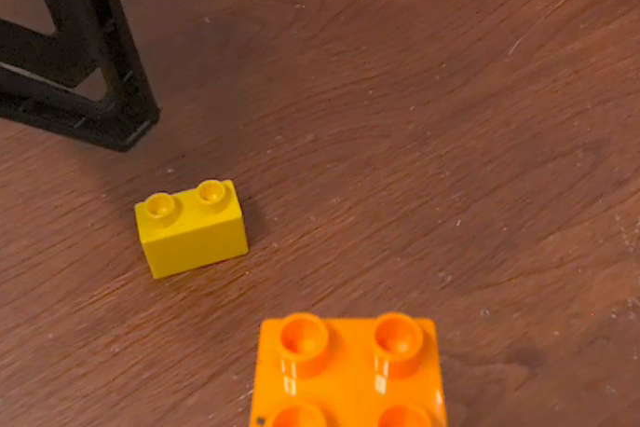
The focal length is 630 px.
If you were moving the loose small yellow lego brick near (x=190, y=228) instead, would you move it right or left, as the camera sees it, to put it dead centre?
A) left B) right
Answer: B) right
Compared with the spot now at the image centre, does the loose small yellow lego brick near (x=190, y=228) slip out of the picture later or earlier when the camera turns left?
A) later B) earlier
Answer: A) later
